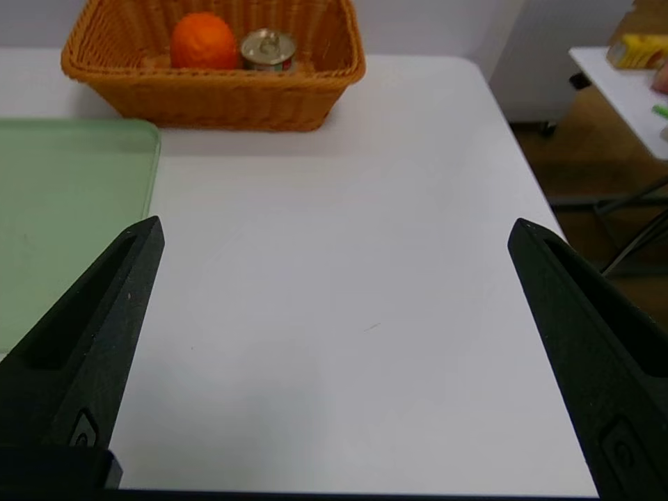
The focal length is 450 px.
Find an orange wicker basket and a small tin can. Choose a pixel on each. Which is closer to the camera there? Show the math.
Orange wicker basket: pixel (169, 96), depth ≈ 44.6 cm
Small tin can: pixel (268, 46), depth ≈ 51.2 cm
Comparison: 44.6 < 51.2
Answer: orange wicker basket
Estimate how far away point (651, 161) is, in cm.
176.9
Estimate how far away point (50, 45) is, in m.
0.575
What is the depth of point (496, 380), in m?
0.343
